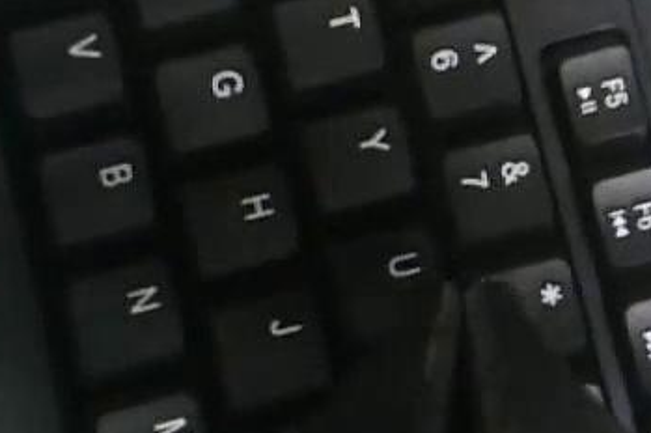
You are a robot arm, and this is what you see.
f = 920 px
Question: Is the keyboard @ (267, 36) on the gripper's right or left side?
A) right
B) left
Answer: B) left

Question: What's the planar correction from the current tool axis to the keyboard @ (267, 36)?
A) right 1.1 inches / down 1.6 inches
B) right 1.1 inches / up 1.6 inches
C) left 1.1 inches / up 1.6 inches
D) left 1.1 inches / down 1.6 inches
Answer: C) left 1.1 inches / up 1.6 inches

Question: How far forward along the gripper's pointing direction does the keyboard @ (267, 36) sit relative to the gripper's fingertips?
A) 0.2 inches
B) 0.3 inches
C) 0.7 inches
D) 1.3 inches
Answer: D) 1.3 inches

